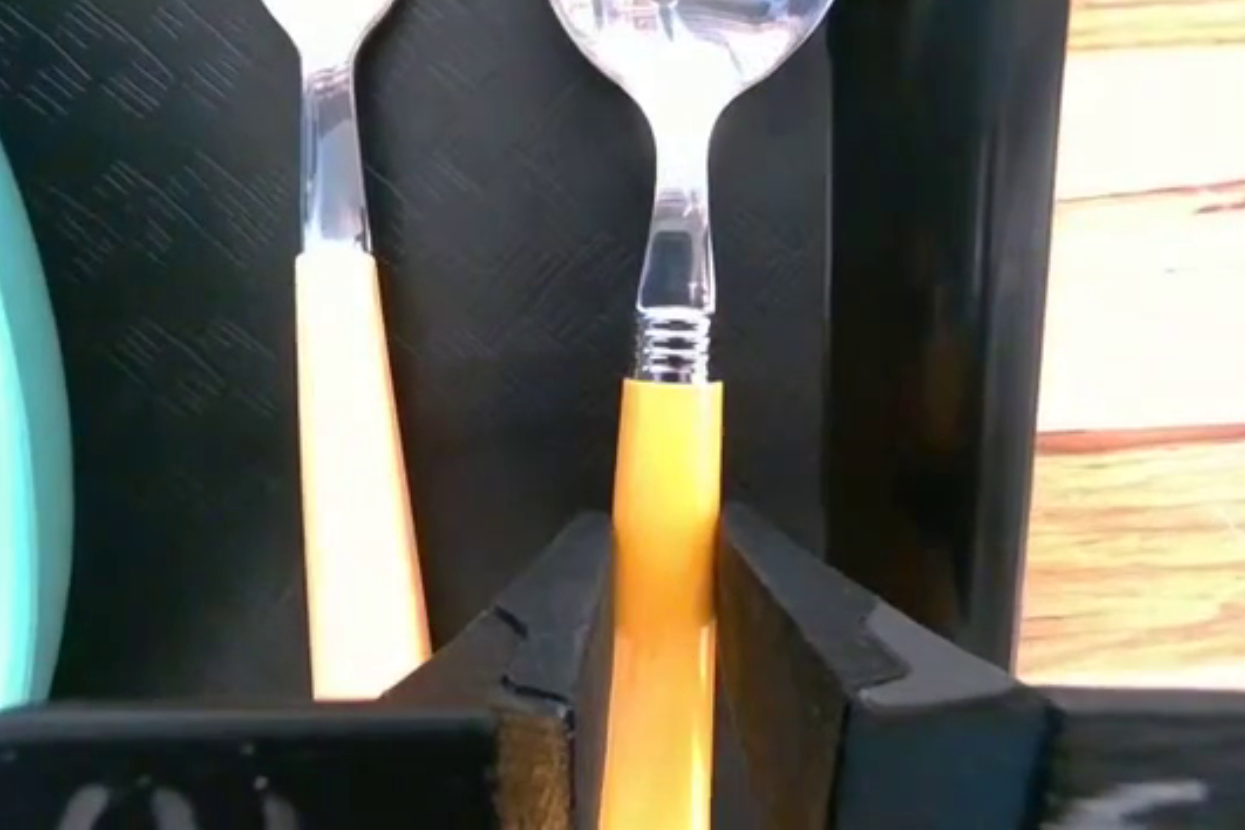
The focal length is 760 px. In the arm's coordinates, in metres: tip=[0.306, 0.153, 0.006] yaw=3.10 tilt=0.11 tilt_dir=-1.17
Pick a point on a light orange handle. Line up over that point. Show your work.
Light orange handle: pixel (350, 432)
Going straight down, the gripper lands at: (666, 539)
Gap right in the image ≈ -0.044 m
Gap up in the image ≈ 0.016 m
Image right, in the arm's axes = (cos(yaw), sin(yaw)) = (cos(3.10), sin(3.10)) = (-0.999, 0.042)
Image up, in the arm's axes = (-sin(yaw), cos(yaw)) = (-0.042, -0.999)
Move = gap right × image right + gap up × image up = -0.044 × (-0.999, 0.042) + 0.016 × (-0.042, -0.999) = (0.043, -0.018) m
Goal = tip + move = (0.306, 0.153) + (0.043, -0.018) = (0.349, 0.135) m
Length of the move = √(0.043² + (-0.018)²) = 0.047 m
Already lined up (within 0.02 m)? 0.047 ≥ 0.02, so no
